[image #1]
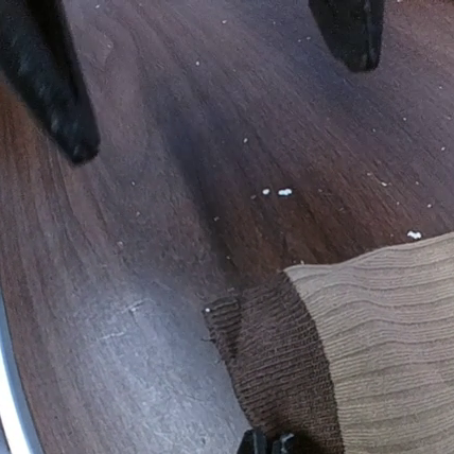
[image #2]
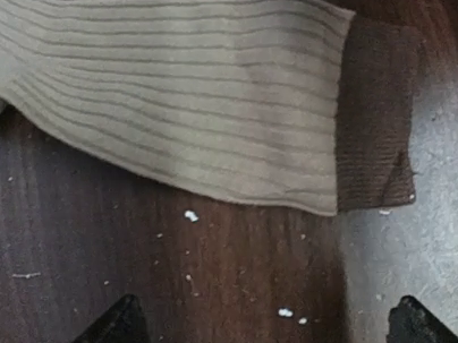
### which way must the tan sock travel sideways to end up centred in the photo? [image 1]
left

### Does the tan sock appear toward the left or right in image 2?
left

